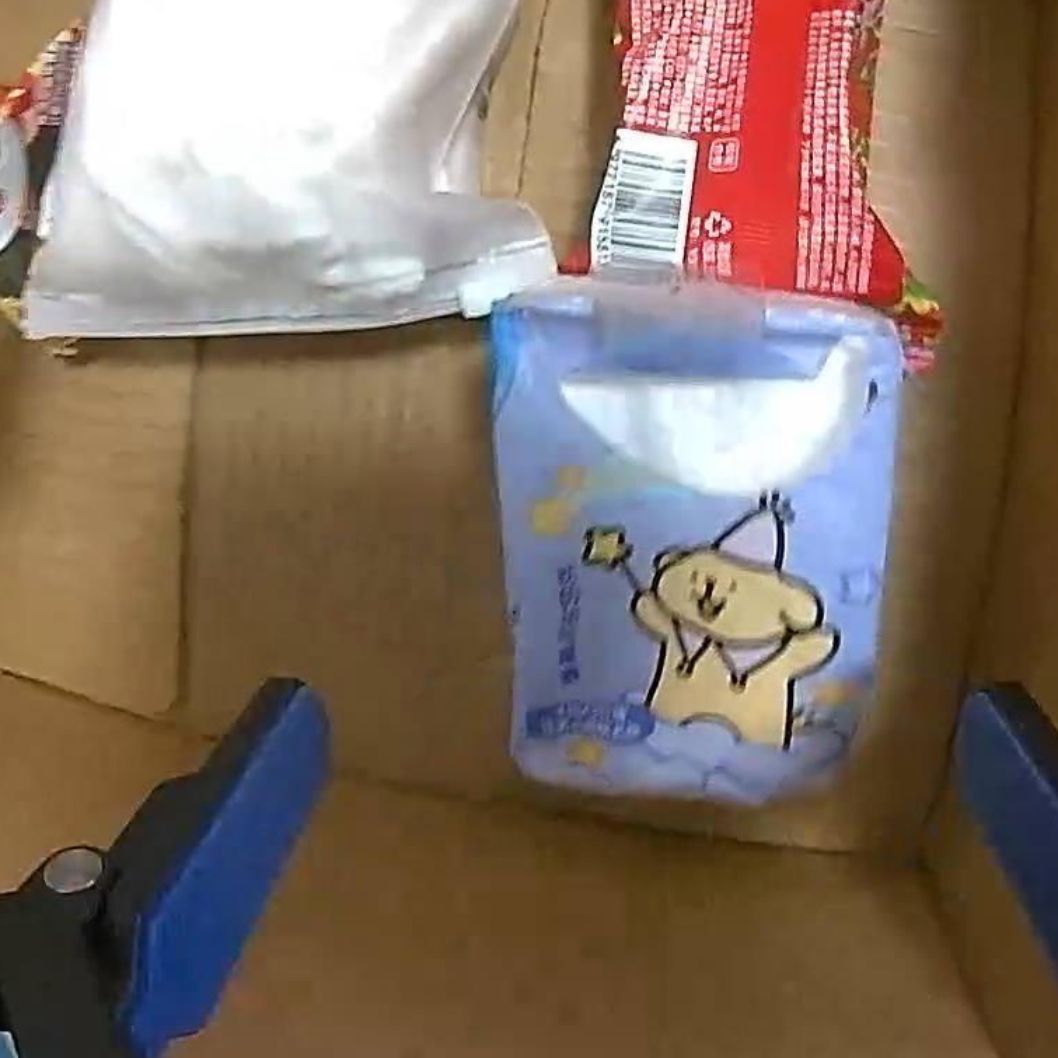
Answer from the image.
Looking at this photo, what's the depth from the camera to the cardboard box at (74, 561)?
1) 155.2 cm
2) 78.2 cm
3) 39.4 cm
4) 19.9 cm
4)

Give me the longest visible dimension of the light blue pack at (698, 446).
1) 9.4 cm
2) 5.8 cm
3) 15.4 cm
1)

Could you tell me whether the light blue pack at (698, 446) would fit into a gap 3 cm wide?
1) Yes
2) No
2)

